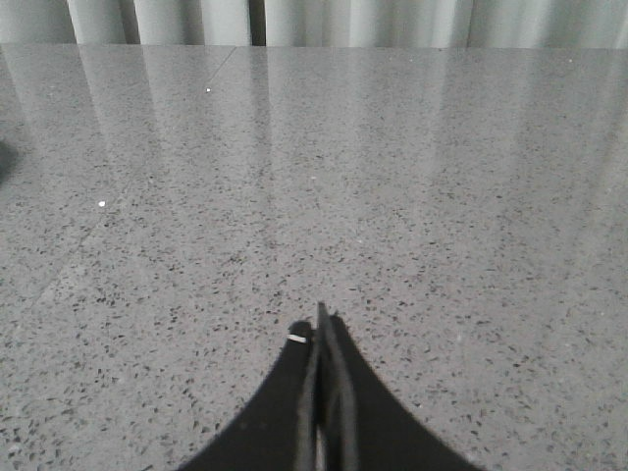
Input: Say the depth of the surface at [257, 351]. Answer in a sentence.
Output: I'd say 19.5 centimetres.
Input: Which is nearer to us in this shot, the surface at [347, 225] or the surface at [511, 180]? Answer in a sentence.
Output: The surface at [347, 225] is the nearer one.
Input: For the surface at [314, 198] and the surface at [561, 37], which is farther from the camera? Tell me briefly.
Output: The surface at [561, 37], by depth.
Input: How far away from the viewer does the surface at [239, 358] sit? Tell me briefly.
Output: Looks like 19.1 centimetres.
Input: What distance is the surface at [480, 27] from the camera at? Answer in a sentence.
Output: Its depth is about 66.2 centimetres.
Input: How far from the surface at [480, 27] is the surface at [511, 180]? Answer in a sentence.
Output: It's about 42.5 centimetres.
